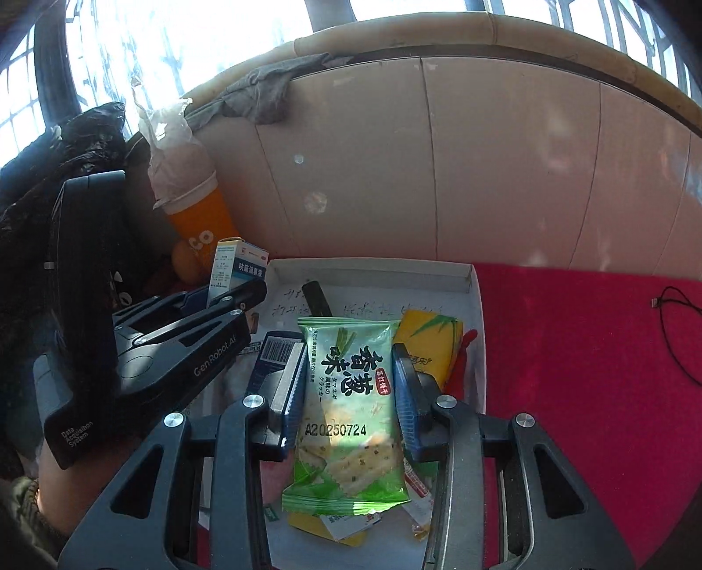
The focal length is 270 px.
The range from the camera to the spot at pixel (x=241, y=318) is 132 mm.
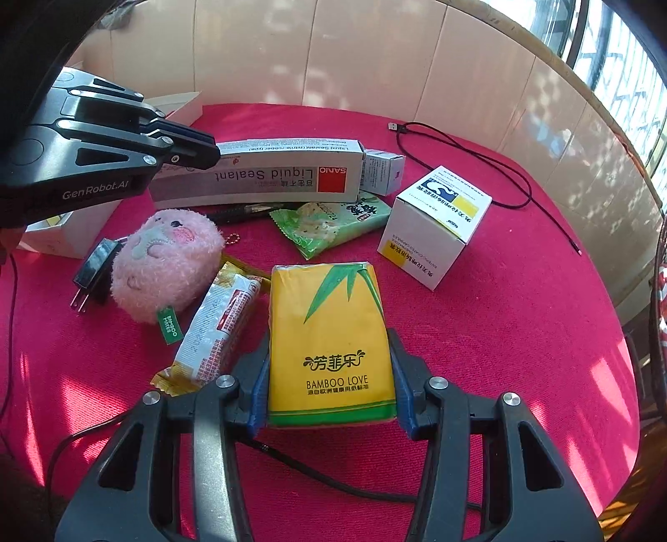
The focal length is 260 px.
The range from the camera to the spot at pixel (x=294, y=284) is 114 mm.
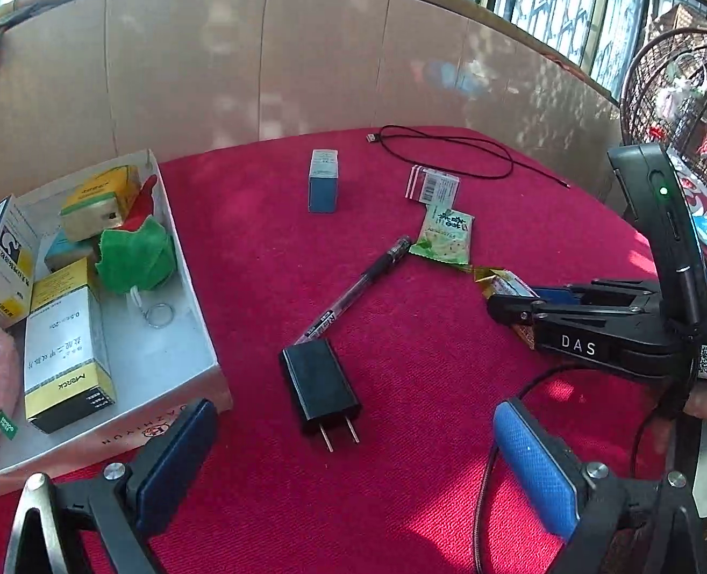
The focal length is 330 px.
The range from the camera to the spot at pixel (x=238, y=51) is 320 mm.
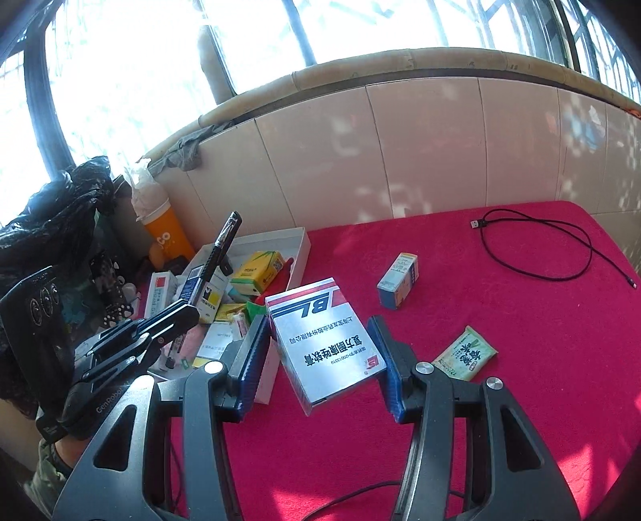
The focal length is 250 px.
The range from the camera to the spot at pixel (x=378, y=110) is 336 mm.
